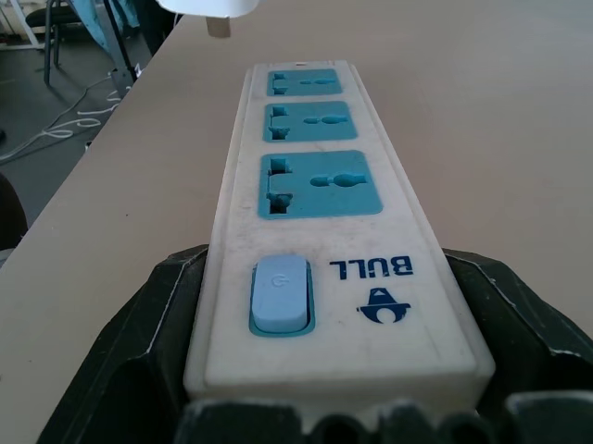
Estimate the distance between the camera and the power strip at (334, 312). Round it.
It's 0.07 m away.
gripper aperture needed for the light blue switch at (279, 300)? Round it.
Something like 0.01 m.
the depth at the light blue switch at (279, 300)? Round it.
It's about 0.07 m away.
